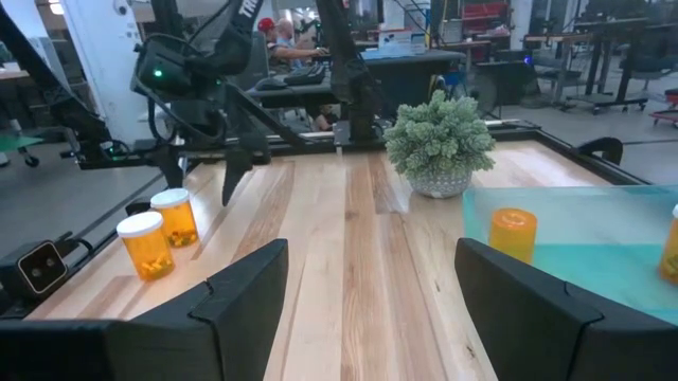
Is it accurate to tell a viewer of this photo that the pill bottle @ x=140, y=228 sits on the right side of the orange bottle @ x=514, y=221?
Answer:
no
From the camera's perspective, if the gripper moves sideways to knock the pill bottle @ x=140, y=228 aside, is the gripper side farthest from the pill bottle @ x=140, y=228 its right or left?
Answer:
right
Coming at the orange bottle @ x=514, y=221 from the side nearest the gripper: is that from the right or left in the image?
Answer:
left
